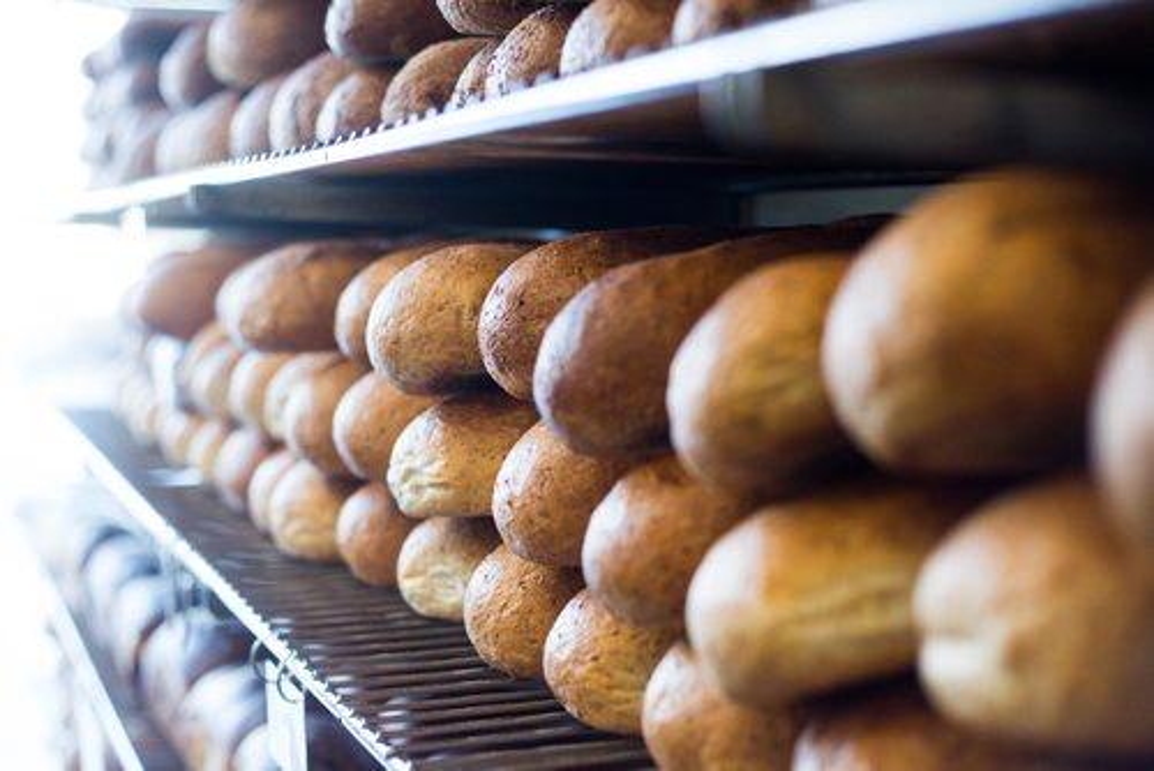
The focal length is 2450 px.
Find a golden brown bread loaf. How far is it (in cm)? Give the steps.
Location: (645, 338)
Endpoints: (545, 418), (866, 227)
Span in the image = √((866 − 545)² + (418 − 227)²) = 374 px
Actual span ≈ 22.4 cm
Distance from the camera = focal length × actual span ÷ span in the image = 2450 × 22.4 ÷ 374 = 146.7 cm
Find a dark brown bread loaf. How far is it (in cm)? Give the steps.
Location: (428, 79)
Endpoints: (381, 118), (481, 38)
Span in the image = √((481 − 381)² + (118 − 38)²) = 128 px
Actual span ≈ 10.2 cm
Distance from the camera = focal length × actual span ÷ span in the image = 2450 × 10.2 ÷ 128 = 195.2 cm
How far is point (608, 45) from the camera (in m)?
1.51
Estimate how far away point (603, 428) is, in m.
1.47
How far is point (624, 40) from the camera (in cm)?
150.6
